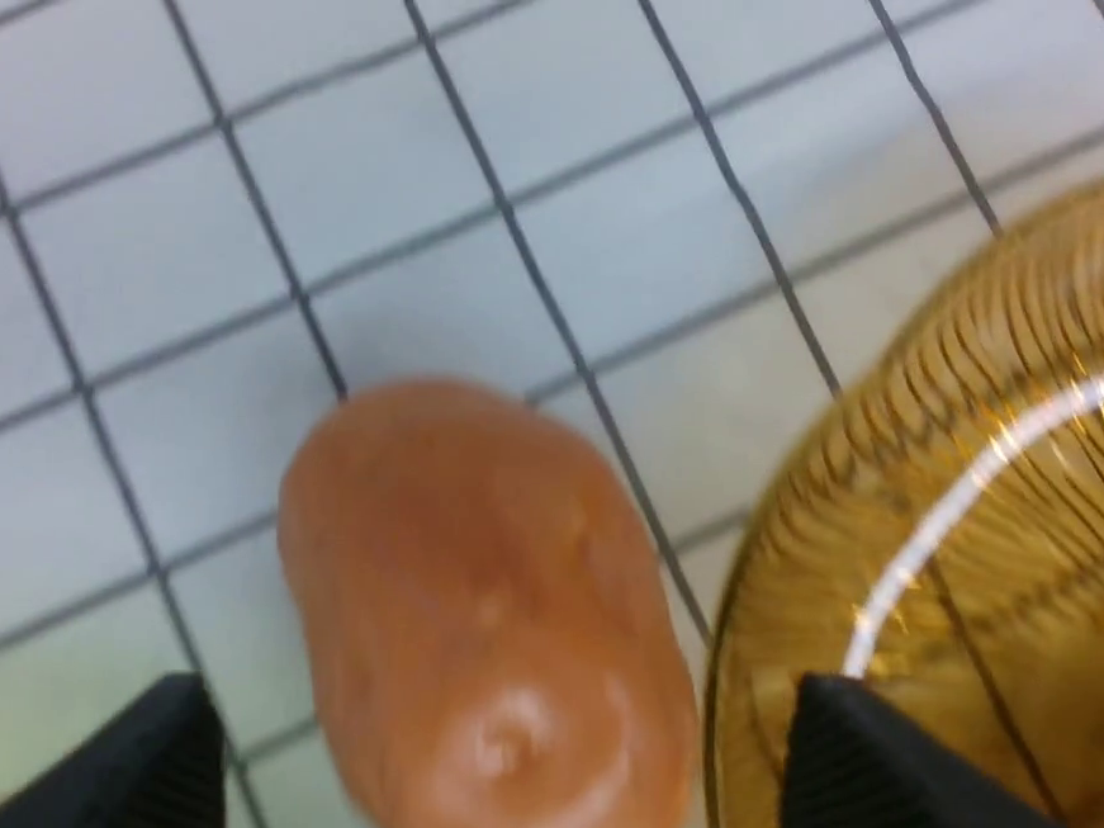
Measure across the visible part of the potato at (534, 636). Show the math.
Actual span ≈ 6.1 cm
Edge pixels: (313, 697), (666, 601)
Span in pixels = √((666 − 313)² + (697 − 601)²) = 366 px
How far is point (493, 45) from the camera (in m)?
0.25
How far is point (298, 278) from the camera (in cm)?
23.9
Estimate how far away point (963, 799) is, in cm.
8.8
